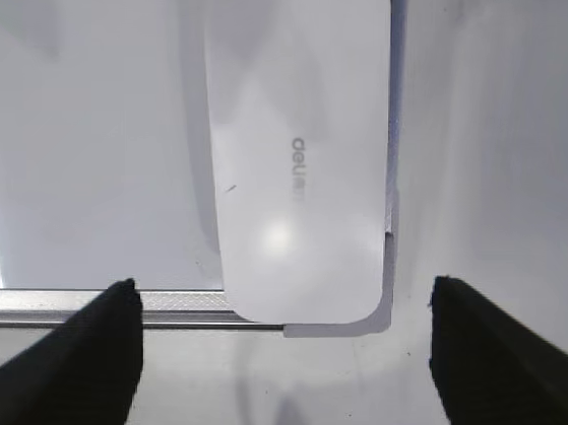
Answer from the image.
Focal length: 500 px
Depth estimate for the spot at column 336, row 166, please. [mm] 177 mm
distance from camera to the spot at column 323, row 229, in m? 0.185 m
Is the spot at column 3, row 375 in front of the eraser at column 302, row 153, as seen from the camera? yes
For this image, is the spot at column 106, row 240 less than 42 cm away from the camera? yes
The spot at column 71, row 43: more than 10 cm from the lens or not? yes
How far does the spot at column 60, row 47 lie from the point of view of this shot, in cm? 20.2 cm
